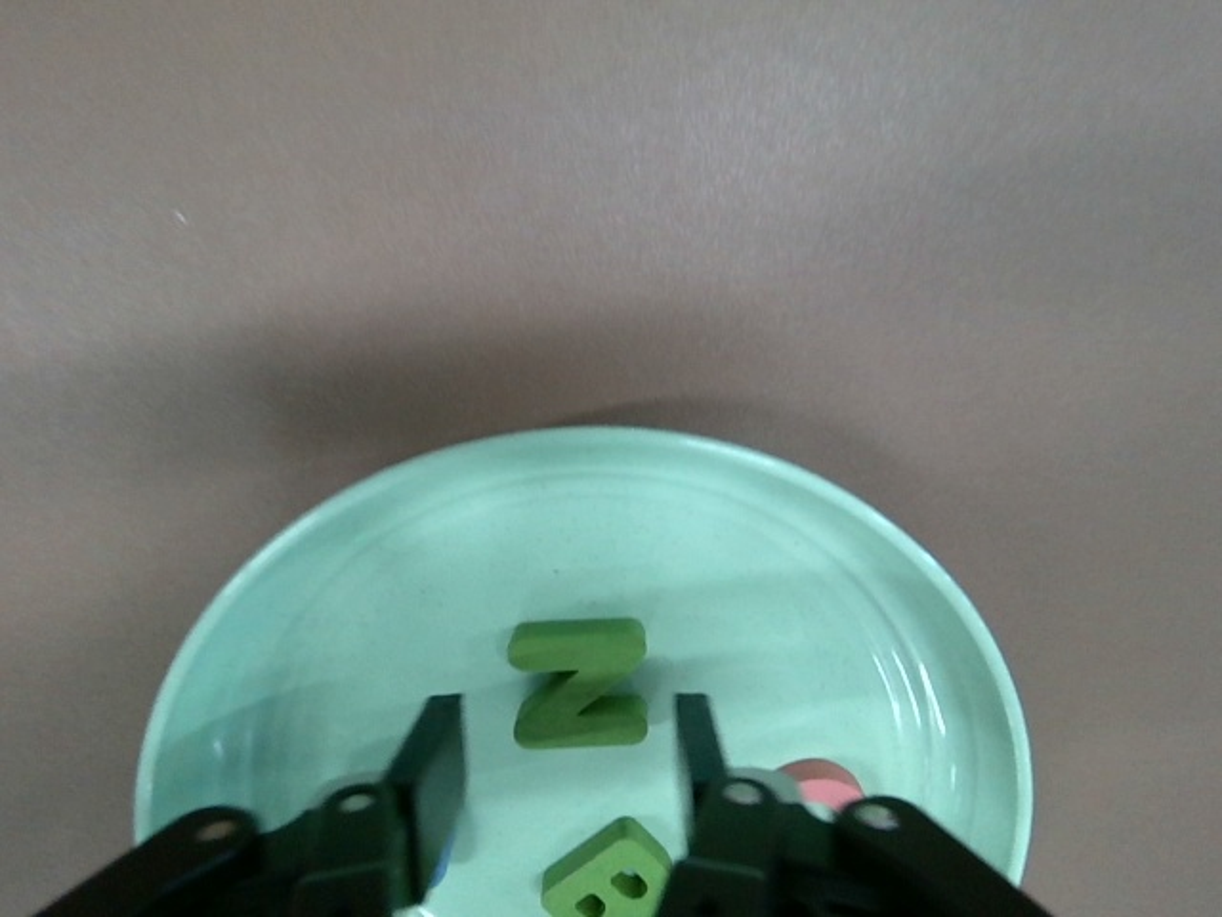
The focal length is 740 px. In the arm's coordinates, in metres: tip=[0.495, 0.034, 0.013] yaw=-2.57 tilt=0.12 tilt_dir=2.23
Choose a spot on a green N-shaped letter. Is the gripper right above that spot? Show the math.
Green N-shaped letter: pixel (579, 681)
Spot straight below the gripper: (568, 706)
Offset right in the image ≈ 0.003 m
Offset up in the image ≈ 0.006 m
Image right, in the arm's axes = (cos(yaw), sin(yaw)) = (cos(-2.57), sin(-2.57)) = (-0.841, -0.541)
Image up, in the arm's axes = (-sin(yaw), cos(yaw)) = (0.541, -0.841)
Move = offset right × image right + offset up × image up = 0.003 × (-0.841, -0.541) + 0.006 × (0.541, -0.841) = (0.001, -0.007) m
Goal = tip + move = (0.495, 0.034) + (0.001, -0.007) = (0.496, 0.027) m
Distance to move = √(0.001² + (-0.007)²) = 0.007 m
Lined up (within 0.02 m)? 0.007 < 0.02, so yes
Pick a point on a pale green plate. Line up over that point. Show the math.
Pale green plate: pixel (342, 593)
Spot straight below the gripper: (568, 706)
Offset right in the image ≈ -0.050 m
Offset up in the image ≈ 0.029 m
Image right, in the arm's axes = (cos(yaw), sin(yaw)) = (cos(-2.57), sin(-2.57)) = (-0.841, -0.541)
Image up, in the arm's axes = (-sin(yaw), cos(yaw)) = (0.541, -0.841)
Move = offset right × image right + offset up × image up = -0.050 × (-0.841, -0.541) + 0.029 × (0.541, -0.841) = (0.058, 0.003) m
Goal = tip + move = (0.495, 0.034) + (0.058, 0.003) = (0.553, 0.037) m
Distance to move = √(0.058² + 0.003²) = 0.058 m
Lined up before the move (within 0.02 m)? 0.058 ≥ 0.02, so no
